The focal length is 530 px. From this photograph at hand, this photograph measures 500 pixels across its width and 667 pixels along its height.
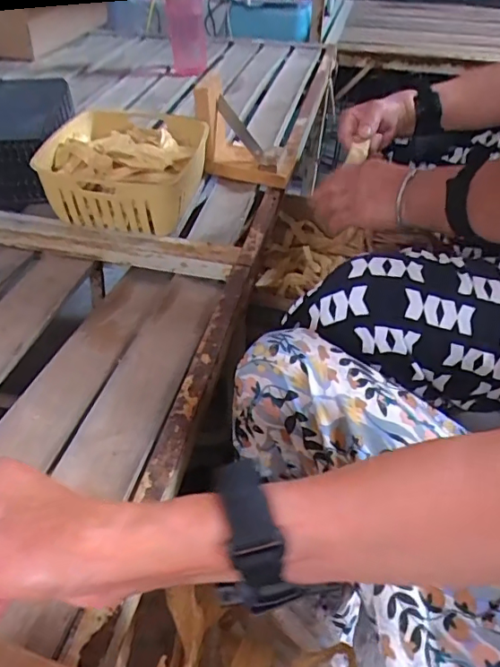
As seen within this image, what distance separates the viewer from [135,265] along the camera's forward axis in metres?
0.60

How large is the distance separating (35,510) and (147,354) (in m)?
0.26

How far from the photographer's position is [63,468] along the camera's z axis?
0.39 m

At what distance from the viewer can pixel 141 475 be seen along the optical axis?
1.267 ft

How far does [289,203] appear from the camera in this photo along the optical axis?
3.059ft

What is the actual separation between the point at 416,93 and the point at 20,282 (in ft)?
1.85

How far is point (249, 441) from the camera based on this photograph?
1.388 ft

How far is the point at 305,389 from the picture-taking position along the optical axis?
1.257 ft

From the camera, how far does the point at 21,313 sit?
0.53 metres

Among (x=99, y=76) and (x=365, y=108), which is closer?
(x=365, y=108)

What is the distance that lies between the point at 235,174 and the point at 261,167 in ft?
0.13

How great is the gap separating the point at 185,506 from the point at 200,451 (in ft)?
1.98

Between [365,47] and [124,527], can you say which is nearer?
[124,527]

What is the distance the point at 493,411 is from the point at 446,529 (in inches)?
12.56

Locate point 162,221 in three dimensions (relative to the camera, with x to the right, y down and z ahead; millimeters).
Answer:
(-103, -131, 619)

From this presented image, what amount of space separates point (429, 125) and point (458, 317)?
1.311 feet

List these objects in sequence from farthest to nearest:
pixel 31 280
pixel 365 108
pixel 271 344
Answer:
1. pixel 365 108
2. pixel 31 280
3. pixel 271 344

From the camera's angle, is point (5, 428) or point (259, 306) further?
point (259, 306)

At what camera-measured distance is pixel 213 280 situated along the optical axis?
1.928ft

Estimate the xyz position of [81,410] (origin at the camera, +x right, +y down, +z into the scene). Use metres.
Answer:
(-0.140, 0.064, 0.437)

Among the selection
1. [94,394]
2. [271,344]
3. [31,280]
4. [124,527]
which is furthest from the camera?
[31,280]

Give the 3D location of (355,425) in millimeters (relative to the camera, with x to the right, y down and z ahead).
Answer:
(73, 64, 366)

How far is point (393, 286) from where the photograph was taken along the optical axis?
0.44 meters
